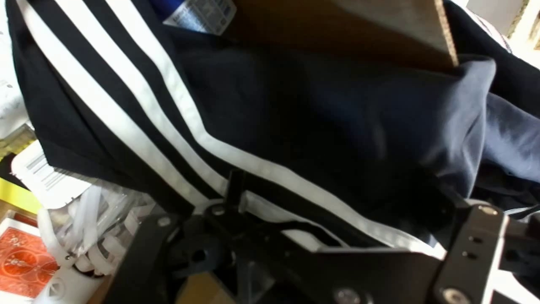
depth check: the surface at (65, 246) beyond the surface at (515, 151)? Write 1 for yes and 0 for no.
0

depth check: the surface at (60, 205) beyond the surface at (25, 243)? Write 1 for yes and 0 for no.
0

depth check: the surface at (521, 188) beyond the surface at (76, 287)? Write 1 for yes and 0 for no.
1

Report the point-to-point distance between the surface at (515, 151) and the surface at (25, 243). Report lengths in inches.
18.5 inches

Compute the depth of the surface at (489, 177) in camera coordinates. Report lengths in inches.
12.7 inches

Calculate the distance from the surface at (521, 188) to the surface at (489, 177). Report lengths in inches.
1.4 inches

